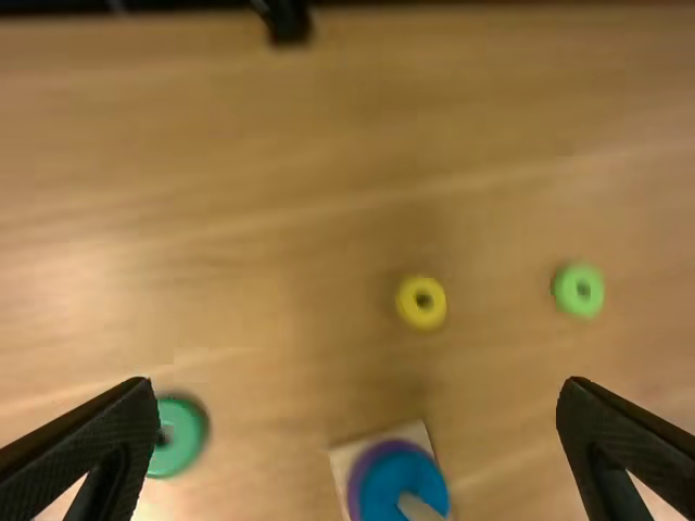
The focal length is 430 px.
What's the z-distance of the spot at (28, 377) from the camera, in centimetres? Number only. 32
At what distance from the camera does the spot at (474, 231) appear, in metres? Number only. 0.44
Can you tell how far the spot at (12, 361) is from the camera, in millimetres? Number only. 320
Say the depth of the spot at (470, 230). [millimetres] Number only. 443
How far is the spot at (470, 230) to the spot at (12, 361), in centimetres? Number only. 42
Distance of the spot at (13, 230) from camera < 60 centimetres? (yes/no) yes
